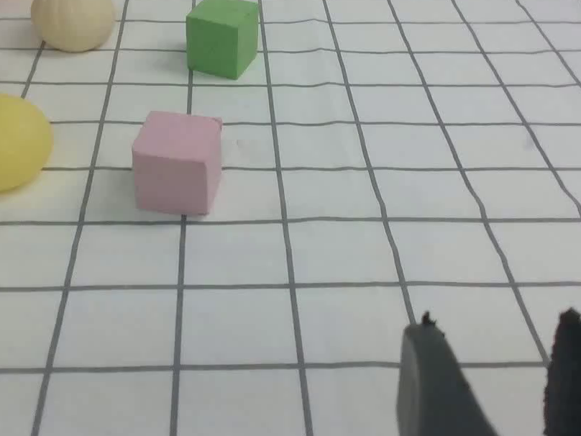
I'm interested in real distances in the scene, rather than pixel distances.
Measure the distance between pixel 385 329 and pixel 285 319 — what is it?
0.040 m

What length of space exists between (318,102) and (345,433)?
0.207 m

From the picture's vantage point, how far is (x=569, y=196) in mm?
332

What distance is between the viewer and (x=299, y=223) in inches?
12.04

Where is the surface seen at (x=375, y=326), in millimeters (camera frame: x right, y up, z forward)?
(34, -43, 265)

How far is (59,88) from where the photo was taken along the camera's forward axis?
1.227ft

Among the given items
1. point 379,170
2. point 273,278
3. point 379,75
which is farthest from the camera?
point 379,75

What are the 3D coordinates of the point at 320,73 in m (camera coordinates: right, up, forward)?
(0.018, 0.089, 0.403)

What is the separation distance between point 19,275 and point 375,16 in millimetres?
305

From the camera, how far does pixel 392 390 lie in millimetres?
245

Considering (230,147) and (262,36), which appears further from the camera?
(262,36)

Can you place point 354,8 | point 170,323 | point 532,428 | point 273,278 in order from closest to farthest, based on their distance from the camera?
1. point 532,428
2. point 170,323
3. point 273,278
4. point 354,8

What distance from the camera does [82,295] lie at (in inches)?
10.48

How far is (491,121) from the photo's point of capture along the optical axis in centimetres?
37.5

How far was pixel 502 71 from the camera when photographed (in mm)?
415

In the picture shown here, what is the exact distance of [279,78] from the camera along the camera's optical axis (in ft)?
1.306

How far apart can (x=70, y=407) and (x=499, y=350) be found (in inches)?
6.43

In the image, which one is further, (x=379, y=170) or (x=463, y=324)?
(x=379, y=170)

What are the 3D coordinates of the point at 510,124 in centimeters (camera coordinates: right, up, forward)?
(12.2, 5.2, 37.4)

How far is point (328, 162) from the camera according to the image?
340 mm

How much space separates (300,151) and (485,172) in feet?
0.309

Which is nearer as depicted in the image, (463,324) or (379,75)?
(463,324)

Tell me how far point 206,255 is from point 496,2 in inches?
12.65
